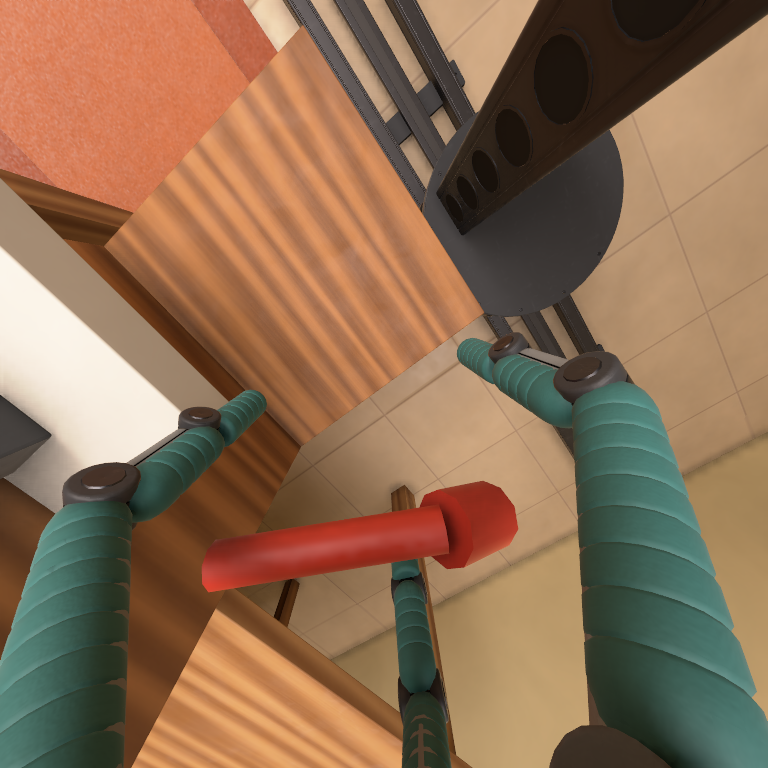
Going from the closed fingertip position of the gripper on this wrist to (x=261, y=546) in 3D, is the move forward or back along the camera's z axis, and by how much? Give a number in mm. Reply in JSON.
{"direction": "back", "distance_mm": 72}

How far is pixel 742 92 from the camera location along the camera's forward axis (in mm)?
732

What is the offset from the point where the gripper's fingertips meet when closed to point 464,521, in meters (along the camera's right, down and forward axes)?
(0.032, 0.017, -0.074)

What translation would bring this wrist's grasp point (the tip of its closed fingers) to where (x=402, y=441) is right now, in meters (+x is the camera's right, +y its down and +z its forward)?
(0.077, 0.193, 0.890)

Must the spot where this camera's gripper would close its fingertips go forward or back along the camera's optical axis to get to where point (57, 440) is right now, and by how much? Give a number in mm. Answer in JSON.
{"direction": "forward", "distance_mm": 22}

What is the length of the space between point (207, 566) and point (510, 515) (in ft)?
0.351

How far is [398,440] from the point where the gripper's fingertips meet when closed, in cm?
91.1

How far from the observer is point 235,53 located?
68.9 cm

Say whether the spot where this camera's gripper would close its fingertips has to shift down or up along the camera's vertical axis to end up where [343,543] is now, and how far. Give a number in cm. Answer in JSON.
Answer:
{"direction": "down", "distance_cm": 2.4}

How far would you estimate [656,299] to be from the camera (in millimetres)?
897

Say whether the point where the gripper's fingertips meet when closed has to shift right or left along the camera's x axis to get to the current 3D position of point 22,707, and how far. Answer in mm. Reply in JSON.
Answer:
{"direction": "left", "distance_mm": 46}

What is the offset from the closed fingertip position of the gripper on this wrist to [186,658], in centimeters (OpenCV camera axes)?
(-15.2, 19.0, 5.3)

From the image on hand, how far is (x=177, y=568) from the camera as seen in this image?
24.8cm

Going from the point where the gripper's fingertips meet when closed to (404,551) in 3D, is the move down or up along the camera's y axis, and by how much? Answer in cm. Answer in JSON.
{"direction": "down", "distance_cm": 2.6}

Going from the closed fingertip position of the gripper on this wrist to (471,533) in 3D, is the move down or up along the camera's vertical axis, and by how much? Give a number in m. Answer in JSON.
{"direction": "down", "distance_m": 0.019}

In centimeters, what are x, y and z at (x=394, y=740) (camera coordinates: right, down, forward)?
(1.5, 51.2, 39.1)

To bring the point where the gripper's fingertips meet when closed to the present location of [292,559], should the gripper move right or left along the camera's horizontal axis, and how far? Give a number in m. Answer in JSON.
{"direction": "left", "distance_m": 0.025}

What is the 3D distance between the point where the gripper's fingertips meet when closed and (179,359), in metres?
0.165
